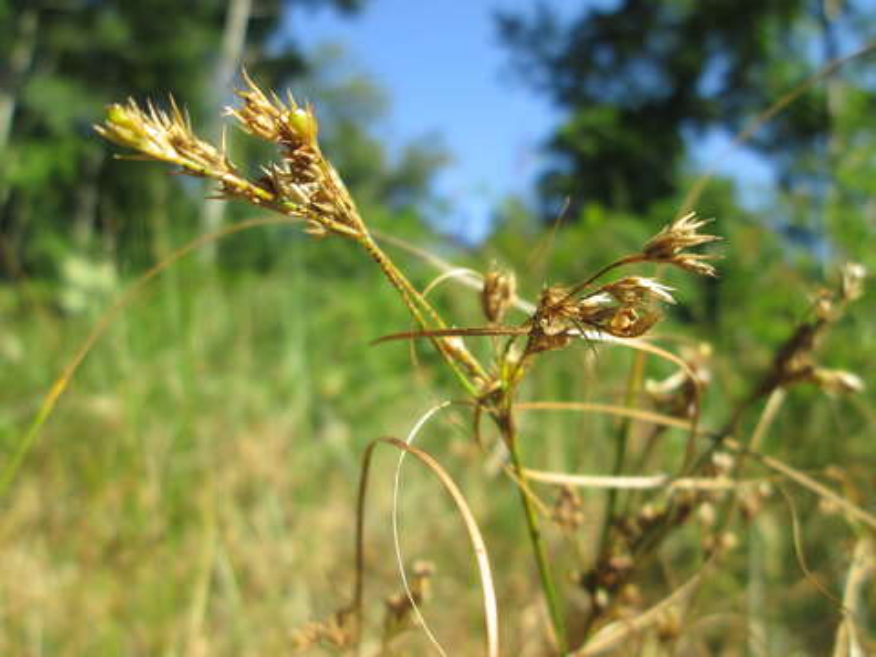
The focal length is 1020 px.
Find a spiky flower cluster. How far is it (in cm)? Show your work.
Location: (280, 177)
Opposite edges: (110, 108), (354, 205)
Size in pixels = sqrt((354 - 110)^2 + (205 - 108)^2) = 263 px
True size ≈ 1.5 cm
Distance = focal length * true size / size in pixels = 1020 * 1.5 / 263 = 5.8 cm
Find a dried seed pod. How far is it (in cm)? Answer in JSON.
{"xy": [679, 243], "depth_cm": 5.6}
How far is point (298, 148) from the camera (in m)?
0.06
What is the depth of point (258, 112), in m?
0.06
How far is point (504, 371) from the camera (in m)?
0.07
